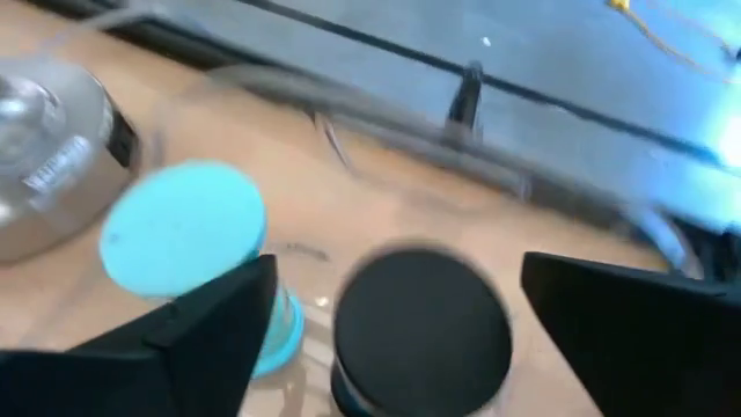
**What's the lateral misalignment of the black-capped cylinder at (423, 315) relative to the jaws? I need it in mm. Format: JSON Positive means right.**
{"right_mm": 3}

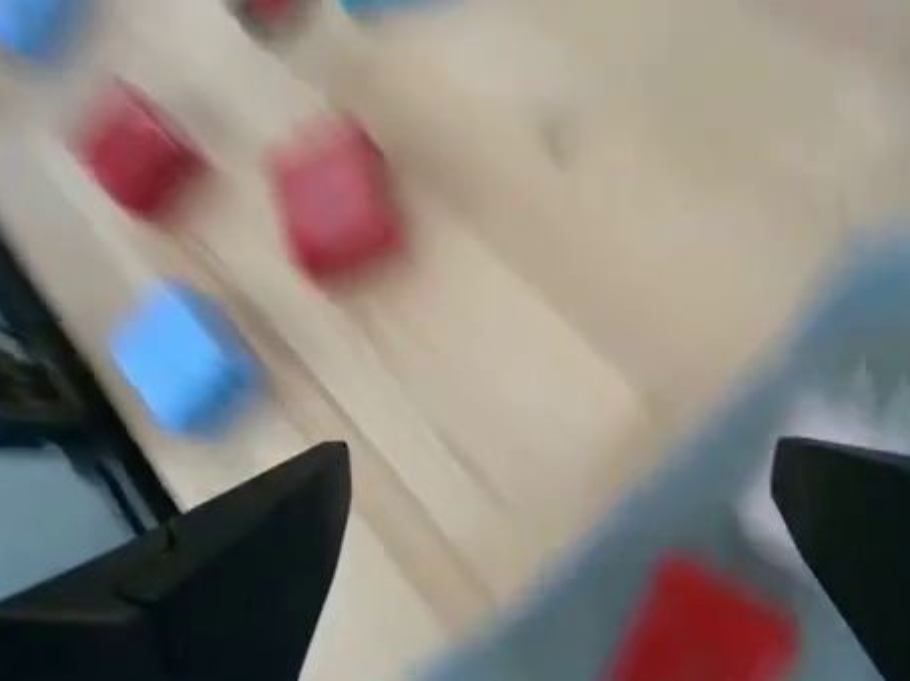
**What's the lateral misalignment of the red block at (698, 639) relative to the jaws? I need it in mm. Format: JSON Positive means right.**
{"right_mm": 48}

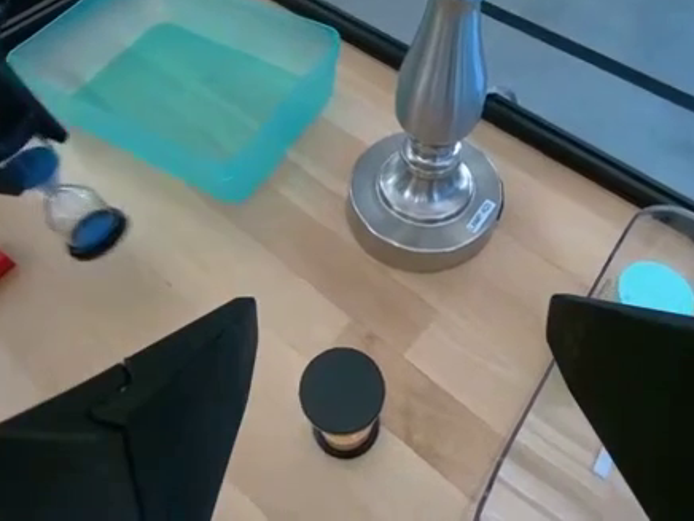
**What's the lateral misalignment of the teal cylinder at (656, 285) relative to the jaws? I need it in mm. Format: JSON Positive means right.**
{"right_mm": 165}

